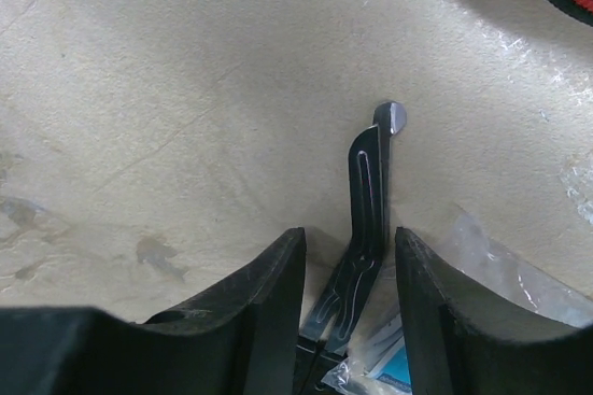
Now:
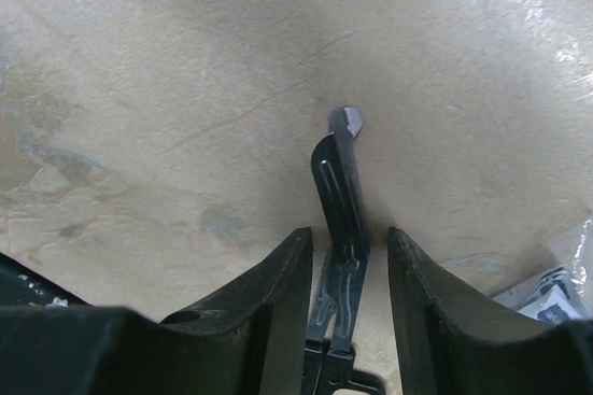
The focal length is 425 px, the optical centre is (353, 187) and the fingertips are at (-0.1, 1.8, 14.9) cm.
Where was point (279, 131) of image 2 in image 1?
[192, 161]
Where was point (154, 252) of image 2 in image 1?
[99, 287]
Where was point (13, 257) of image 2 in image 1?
out of view
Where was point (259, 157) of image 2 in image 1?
[179, 186]
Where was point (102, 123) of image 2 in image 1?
[40, 169]
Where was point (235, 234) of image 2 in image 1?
[169, 262]
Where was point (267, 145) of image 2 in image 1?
[184, 175]
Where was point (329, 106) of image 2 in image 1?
[232, 133]
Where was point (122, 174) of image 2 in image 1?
[62, 215]
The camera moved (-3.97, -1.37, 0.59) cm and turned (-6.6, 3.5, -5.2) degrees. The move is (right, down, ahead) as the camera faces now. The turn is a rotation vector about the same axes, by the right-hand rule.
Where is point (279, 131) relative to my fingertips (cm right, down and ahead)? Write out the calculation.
Match in image 1: (192, 161)
Lens distortion: small
Corrected for the turn = (192, 161) rotated by (6.6, -3.5, 5.2) degrees = (164, 94)
Parallax in x = 164 - 279 = -115 px
Pixels from centre = 164 - 353 = -189 px
Depth = (focal length * move right - pixels from centre * move ahead) / parallax = (425 * (-3.97) - (-189) * 0.59) / (-115) = (-1687.25 - (-111.51)) / (-115) = -1575.74 / (-115) = 13.7 cm
Right of the camera = (x - centre x) * depth / focal length = (279 - 353) * 13.7 / 425 = -2.4 cm
Down from the camera = (y - centre y) * depth / focal length = (131 - 187) * 13.7 / 425 = -1.8 cm
From the fingertips = (right, down, depth) - fingertips = (-2.4, -1.8, 13.7) - (-0.1, 1.8, 14.9) = (-2.3, -3.6, -1.2) cm
Between the fingers? no
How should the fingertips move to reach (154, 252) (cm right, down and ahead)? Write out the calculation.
Match in image 1: (99, 287)
Lens distortion: small
Corrected for the turn = (99, 287) rotated by (6.6, -3.5, 5.2) degrees = (61, 215)
Parallax in x = 61 - 154 = -93 px
Pixels from centre = 61 - 353 = -292 px
Depth = (focal length * move right - pixels from centre * move ahead) / parallax = (425 * (-3.97) - (-292) * 0.59) / (-93) = (-1687.25 - (-172.28)) / (-93) = -1514.97 / (-93) = 16.3 cm
Right of the camera = (x - centre x) * depth / focal length = (154 - 353) * 16.3 / 425 = -7.6 cm
Down from the camera = (y - centre y) * depth / focal length = (252 - 187) * 16.3 / 425 = 2.5 cm
From the fingertips = (right, down, depth) - fingertips = (-7.6, 2.5, 16.3) - (-0.1, 1.8, 14.9) = (-7.5, 0.7, 1.4) cm
Between the fingers? no
